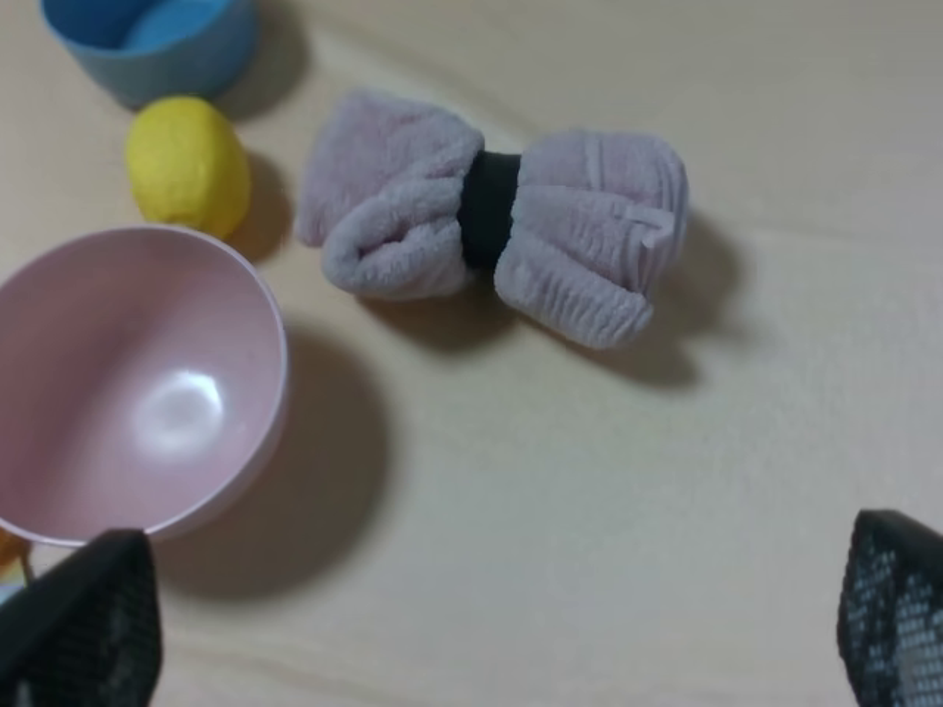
### In 3D, how far are the fingertips from the pink bowl at (x=125, y=383) in cm? Reply in plain English.
Something like 37.8 cm.

